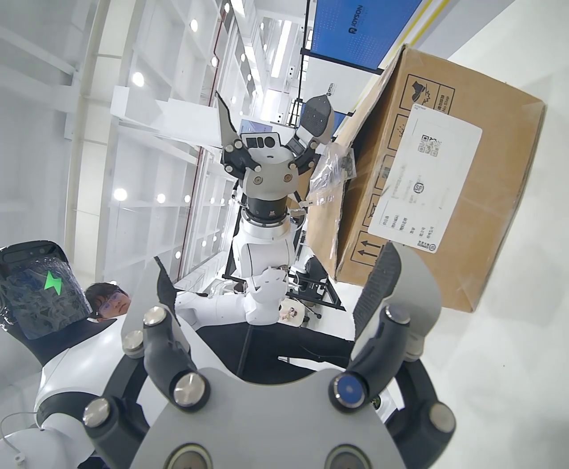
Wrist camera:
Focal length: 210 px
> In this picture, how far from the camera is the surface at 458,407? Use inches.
It's 8.8in away.
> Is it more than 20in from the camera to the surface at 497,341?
No.
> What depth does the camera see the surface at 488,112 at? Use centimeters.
Estimated at 19.1cm.
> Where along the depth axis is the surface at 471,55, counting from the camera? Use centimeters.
It's roughly 30.7cm from the lens.
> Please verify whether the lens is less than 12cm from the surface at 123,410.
Yes.
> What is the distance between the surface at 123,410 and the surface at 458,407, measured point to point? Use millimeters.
I get 326mm.
